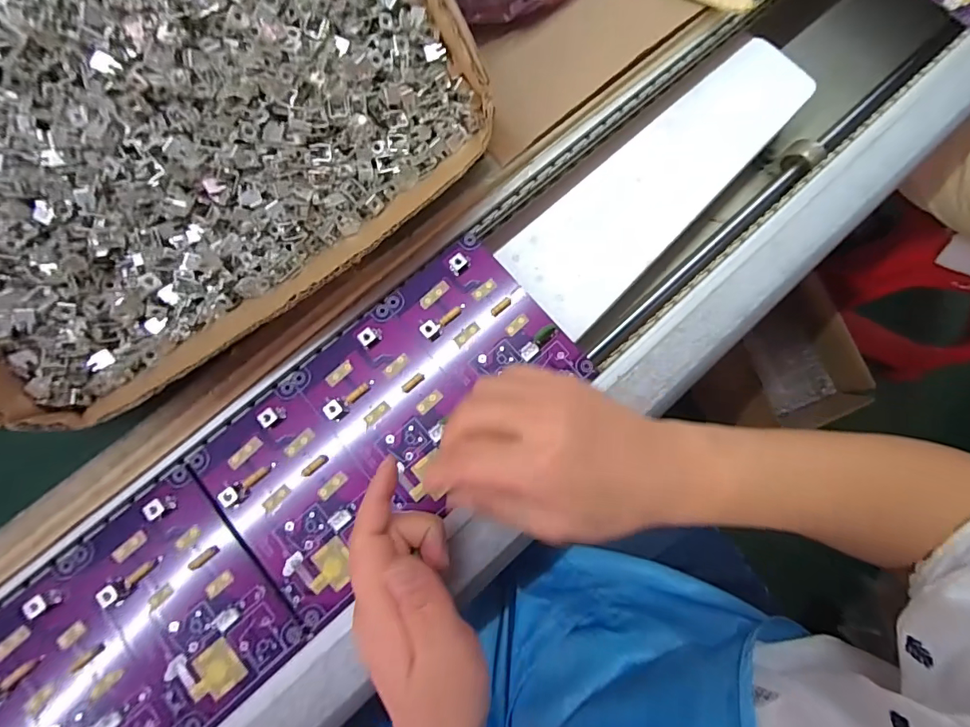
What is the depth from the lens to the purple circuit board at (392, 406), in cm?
33.4
